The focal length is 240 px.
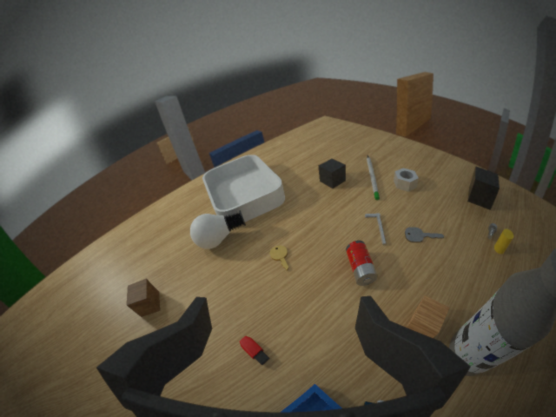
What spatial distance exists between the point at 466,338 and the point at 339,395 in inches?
5.03

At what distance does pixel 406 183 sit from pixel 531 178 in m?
1.205

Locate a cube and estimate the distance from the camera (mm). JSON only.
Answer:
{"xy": [142, 298], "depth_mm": 249}

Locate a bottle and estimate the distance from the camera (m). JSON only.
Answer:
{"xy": [506, 317], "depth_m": 0.092}

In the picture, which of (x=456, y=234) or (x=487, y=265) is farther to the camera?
(x=456, y=234)

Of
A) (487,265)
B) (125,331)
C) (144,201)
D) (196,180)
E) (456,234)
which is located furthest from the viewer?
(144,201)

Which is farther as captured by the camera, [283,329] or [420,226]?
[420,226]

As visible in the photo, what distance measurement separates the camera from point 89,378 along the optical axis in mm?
187

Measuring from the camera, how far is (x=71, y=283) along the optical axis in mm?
329

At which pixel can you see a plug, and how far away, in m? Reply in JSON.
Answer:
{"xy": [254, 350], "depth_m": 0.208}

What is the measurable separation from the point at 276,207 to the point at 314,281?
156 mm

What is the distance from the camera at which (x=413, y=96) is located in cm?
199.5

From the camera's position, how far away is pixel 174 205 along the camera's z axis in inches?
18.06

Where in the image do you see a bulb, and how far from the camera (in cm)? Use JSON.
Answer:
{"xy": [214, 228], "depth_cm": 31.7}

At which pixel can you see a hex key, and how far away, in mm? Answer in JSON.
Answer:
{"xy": [380, 226], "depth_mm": 310}

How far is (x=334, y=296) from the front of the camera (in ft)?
0.821

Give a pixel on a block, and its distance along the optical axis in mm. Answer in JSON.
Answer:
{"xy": [428, 317], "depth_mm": 175}

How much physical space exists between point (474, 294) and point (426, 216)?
0.143 meters

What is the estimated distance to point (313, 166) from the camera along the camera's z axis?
0.470 m

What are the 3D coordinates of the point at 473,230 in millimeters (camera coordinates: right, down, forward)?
(290, 33, 265)

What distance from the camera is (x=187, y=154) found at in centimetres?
201.6

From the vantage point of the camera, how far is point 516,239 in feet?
0.742

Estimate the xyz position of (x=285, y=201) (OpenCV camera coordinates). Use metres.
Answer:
(0.013, -0.013, 0.400)
